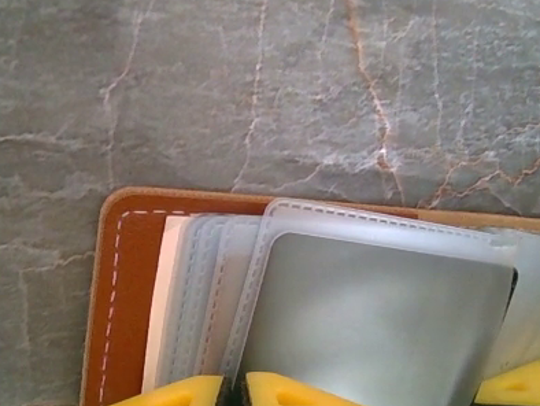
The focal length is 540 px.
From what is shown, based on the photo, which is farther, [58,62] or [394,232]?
[394,232]

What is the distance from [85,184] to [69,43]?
0.021 metres

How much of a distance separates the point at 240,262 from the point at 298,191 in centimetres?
1.7

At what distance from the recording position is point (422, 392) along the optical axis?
0.108 meters

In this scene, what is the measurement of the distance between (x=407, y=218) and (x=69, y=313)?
0.202 feet

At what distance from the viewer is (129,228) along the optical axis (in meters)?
0.082

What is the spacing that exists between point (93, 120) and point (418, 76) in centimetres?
5.8

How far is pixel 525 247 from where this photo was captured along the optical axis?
0.115 m

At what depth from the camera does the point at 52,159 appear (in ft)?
0.250

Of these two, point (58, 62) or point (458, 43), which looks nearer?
point (58, 62)

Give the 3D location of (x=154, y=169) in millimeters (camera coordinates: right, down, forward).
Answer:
(-18, -5, 83)

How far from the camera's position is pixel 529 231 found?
0.395ft

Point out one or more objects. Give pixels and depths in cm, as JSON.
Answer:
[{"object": "grey-blue pocket leaf", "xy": [369, 320], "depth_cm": 10.0}, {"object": "leather cover", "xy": [122, 292], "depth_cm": 8.4}]

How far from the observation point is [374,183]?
0.102m

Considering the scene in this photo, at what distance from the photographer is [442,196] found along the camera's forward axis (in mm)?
110

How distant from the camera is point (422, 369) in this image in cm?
10.7

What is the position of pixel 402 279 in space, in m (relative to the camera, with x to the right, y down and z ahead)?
(0.024, 0.014, 0.100)
